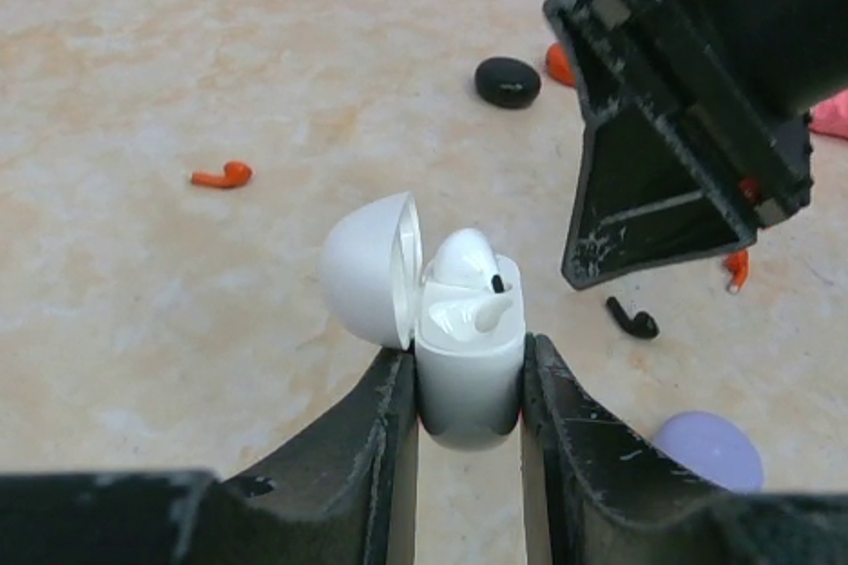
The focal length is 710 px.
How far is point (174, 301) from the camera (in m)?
0.333
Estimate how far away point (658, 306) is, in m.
0.393
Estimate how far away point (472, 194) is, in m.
0.434
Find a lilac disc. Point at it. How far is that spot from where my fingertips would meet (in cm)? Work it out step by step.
Where the fingertips would meet: pixel (473, 353), depth ≈ 14.9 cm
Lilac disc: pixel (700, 440), depth ≈ 30.8 cm
Forward = object depth - fingertip depth = 30.8 - 14.9 = 15.9 cm
Right of the fingertips ≈ 10.0 cm
Down from the fingertips ≈ 5.9 cm
Total distance = √(forward² + right² + down²) = √(15.9² + 10.0² + 5.9²) = 19.7 cm
